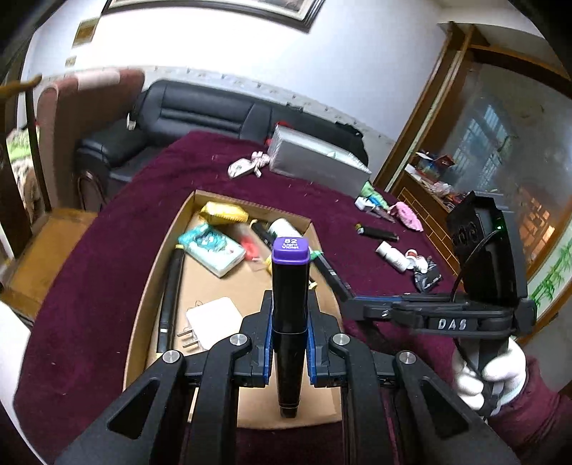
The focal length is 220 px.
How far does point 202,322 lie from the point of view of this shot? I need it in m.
About 0.177 m from the camera.
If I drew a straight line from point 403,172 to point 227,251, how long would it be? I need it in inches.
Around 65.1 in.
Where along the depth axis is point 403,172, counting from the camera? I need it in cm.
I'd estimate 147.3 cm.
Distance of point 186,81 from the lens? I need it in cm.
It's 119.8 cm away.
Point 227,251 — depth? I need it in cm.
About 25.9 cm.
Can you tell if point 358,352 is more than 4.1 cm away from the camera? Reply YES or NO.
YES
